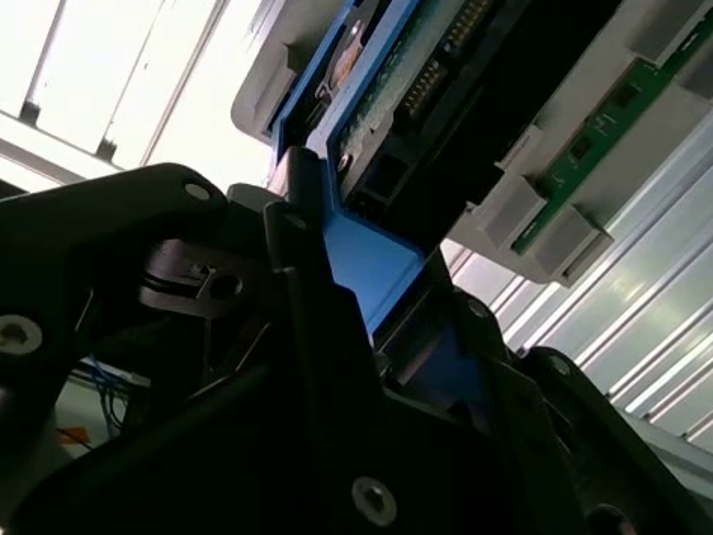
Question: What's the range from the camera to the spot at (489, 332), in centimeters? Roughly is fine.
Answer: 12

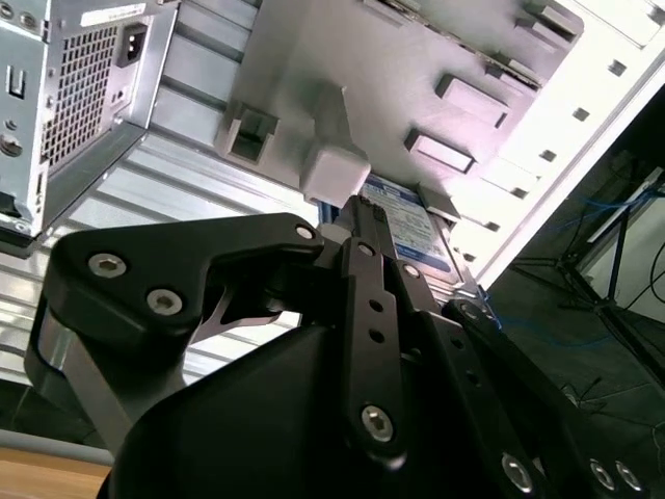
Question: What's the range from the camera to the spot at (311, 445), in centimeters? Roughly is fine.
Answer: 6

